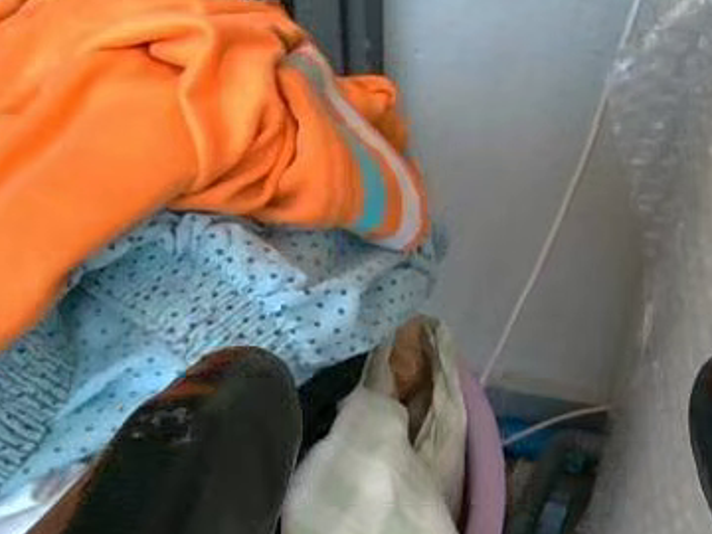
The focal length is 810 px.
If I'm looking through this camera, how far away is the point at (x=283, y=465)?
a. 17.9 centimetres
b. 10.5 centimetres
b. 10.5 centimetres

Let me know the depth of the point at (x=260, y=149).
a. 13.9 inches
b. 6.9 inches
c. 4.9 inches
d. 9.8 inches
d. 9.8 inches

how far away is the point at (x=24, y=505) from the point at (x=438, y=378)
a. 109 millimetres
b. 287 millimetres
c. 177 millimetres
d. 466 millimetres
c. 177 millimetres

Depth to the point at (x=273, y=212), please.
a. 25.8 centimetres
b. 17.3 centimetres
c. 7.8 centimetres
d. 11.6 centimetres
a. 25.8 centimetres

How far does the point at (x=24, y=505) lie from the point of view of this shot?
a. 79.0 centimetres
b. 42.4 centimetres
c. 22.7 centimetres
c. 22.7 centimetres

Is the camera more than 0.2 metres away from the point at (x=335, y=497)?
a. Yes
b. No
a. Yes

